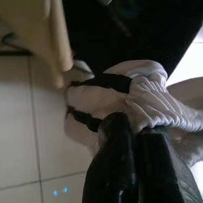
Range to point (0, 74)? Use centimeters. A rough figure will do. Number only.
85
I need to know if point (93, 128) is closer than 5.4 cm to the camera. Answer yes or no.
No
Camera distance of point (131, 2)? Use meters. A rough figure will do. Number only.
0.40
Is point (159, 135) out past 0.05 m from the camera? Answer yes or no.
Yes
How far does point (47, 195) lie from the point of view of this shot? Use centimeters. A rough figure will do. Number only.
75
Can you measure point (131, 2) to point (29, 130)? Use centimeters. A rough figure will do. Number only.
62
